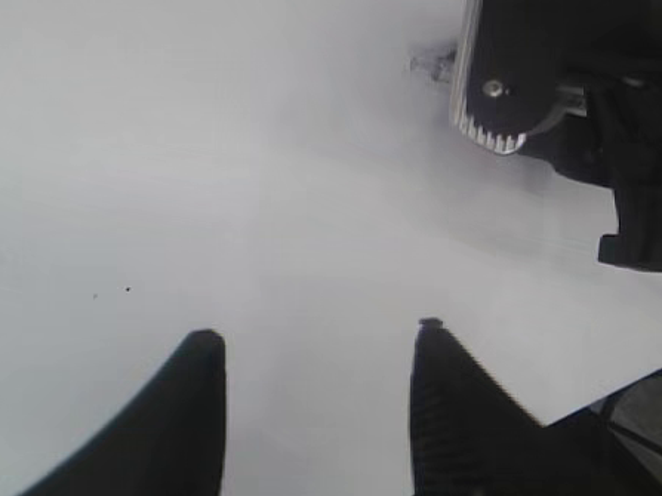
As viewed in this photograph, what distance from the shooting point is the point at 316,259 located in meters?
0.316

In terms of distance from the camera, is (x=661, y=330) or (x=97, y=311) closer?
(x=97, y=311)

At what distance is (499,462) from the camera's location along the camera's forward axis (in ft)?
0.267

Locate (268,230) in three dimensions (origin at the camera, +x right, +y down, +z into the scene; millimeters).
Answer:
(-27, -8, 310)

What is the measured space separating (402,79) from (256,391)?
150 mm

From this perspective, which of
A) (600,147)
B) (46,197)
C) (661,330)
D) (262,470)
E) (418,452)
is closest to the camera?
(418,452)

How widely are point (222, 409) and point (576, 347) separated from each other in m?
0.266

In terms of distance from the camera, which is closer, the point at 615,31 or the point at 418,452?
the point at 418,452

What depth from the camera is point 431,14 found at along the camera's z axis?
1.067ft

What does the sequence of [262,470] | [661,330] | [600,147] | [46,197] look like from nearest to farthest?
1. [600,147]
2. [46,197]
3. [262,470]
4. [661,330]

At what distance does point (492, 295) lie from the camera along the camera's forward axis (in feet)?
1.107

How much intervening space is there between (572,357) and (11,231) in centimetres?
25.2

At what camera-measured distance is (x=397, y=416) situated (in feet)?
1.074

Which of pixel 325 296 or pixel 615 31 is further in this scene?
pixel 325 296

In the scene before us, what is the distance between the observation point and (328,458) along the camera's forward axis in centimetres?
32.0

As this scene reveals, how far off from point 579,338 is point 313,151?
6.02 inches

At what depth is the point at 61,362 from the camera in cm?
29.1

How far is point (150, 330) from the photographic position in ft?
0.983

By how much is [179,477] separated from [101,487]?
1.3 centimetres

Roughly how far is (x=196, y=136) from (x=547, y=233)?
16.7cm

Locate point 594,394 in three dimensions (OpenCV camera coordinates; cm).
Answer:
(12.2, 6.8, 35.2)

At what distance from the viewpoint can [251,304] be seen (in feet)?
1.015

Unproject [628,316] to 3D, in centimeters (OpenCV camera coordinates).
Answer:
(14.1, 3.2, 35.6)
